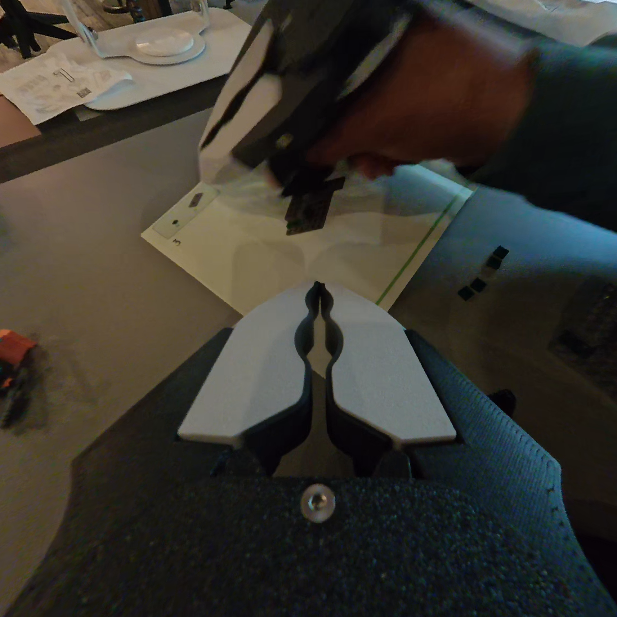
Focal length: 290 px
<question>how much farther is pixel column 238, row 203 compared to pixel column 422, row 96
(in mm) Digits only.</question>
<answer>90</answer>
<question>how much farther is pixel column 72, row 224 compared to pixel column 185, row 374
(in mm) Digits only.</question>
<answer>144</answer>
<question>how much farther is pixel column 7, row 45 compared to pixel column 387, row 85
(in mm) Digits only.</question>
<answer>1634</answer>
<question>depth from camera for pixel column 541, row 560
(in mm) Digits only.</question>
<answer>42</answer>
